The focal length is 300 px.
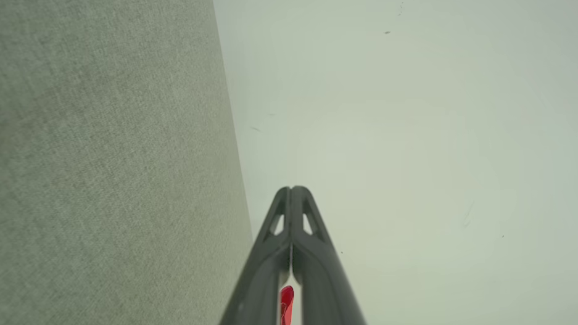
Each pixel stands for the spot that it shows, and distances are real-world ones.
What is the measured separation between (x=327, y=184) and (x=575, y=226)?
1.626 ft

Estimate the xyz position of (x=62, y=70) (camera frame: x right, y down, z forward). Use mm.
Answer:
(-117, -48, 155)

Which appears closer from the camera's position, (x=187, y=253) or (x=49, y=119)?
(x=49, y=119)

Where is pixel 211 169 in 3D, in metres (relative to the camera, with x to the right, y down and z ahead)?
(-0.098, 0.010, 0.379)

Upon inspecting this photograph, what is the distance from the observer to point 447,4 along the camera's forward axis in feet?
1.520

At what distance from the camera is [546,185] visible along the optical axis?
1.767 feet

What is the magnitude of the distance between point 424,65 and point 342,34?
144 millimetres

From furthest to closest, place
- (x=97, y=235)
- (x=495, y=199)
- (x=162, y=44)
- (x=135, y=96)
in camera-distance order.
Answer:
1. (x=495, y=199)
2. (x=162, y=44)
3. (x=135, y=96)
4. (x=97, y=235)

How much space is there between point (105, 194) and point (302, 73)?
0.441 meters

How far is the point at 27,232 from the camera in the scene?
133 millimetres

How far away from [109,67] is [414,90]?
18.30 inches

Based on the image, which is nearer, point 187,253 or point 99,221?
point 99,221

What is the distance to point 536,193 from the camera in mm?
547

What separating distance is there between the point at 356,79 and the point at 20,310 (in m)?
0.527

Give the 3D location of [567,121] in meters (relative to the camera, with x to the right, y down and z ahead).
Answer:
(0.467, -0.069, 0.490)

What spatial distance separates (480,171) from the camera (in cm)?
54.6

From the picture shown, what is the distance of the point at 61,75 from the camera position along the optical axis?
154 millimetres

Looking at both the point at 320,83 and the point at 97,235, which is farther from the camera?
the point at 320,83

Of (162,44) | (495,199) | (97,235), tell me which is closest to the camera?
(97,235)

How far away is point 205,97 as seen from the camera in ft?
1.218

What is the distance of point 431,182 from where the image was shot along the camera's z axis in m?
0.570

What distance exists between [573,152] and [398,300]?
46.0 centimetres

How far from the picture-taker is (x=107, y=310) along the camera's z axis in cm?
18.0
